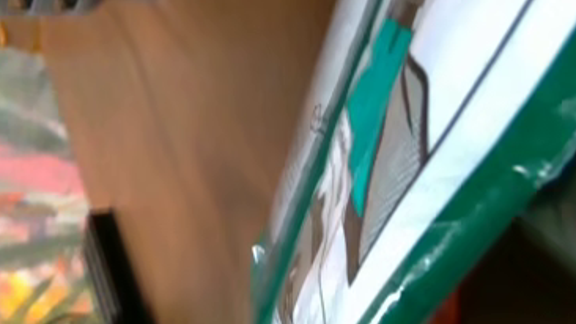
Q: 22 inches — is the point at x=16, y=209 closer than that to the camera?
A: No
Q: Compare the depth of the point at x=35, y=69 and the point at x=167, y=150; which is closer to the camera? Tell me briefly.
A: That would be the point at x=167, y=150.
Q: Estimate depth: the point at x=103, y=107. Tell me briefly.
A: The camera is 18.1 inches from the point at x=103, y=107.
Q: Camera-to-point at x=155, y=206 range? Tell me briefly.
A: Depth: 14.2 inches.
Q: For this image, determine the depth of the point at x=21, y=222. Tell me briefly.
A: The depth is 37.5 inches.
Q: i need the depth for the point at x=76, y=298
Tell me briefly.
A: I'd estimate 47.1 inches.
Q: Compute the norm of the vector from the point at x=16, y=209 to the point at x=155, y=206. Tell me briefly.
A: About 27.2 inches apart.
